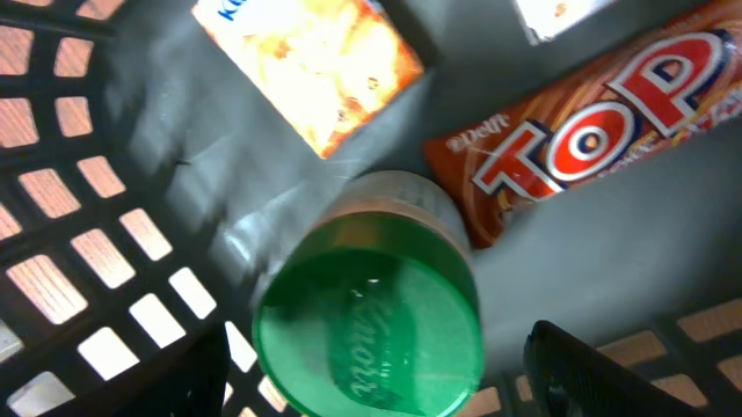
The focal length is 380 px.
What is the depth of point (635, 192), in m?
0.16
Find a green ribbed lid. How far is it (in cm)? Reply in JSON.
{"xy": [366, 334], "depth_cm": 10.8}
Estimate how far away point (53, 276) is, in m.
0.14
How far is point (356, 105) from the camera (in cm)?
13.9
